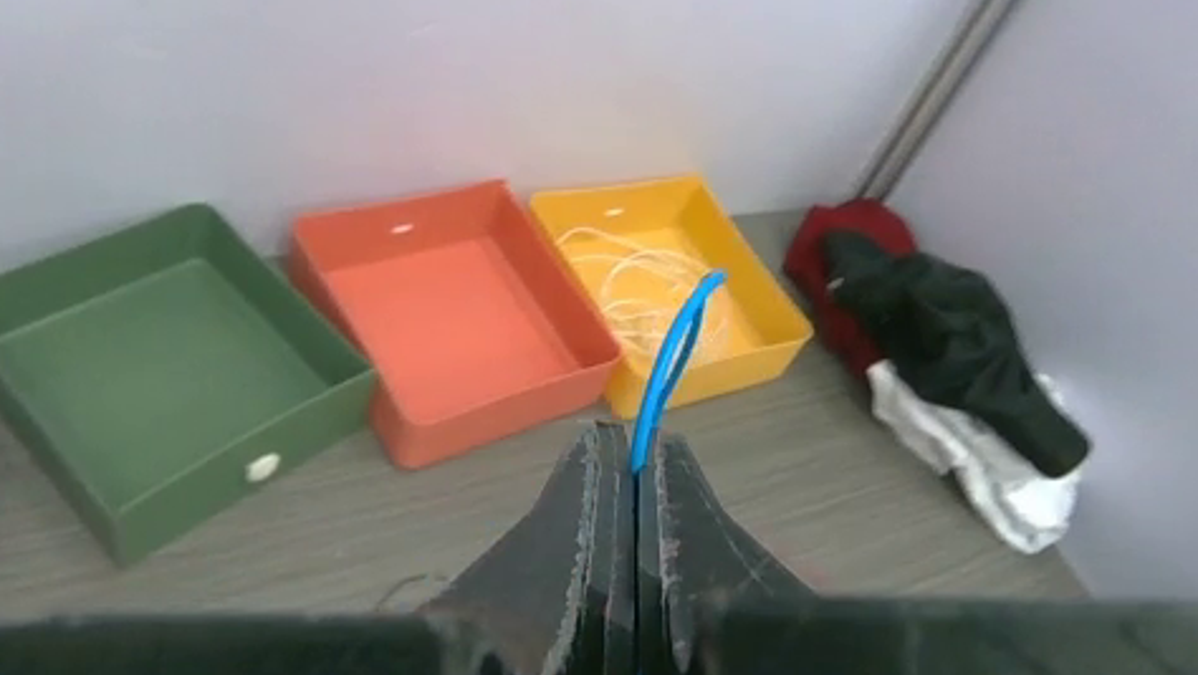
- Counting pixel columns from the left edge, does the black cloth at (x=936, y=317) come before the middle column?
A. no
B. yes
- A
- Say the black cloth at (x=936, y=317) is blown leftward. Does it drift toward the edge or the middle of the image?
A. the middle
B. the edge
- A
- Which way, left or right, should the robot turn its wrist to bring the green tray at (x=165, y=375) to the middle of the picture?
A. right
B. left
- B
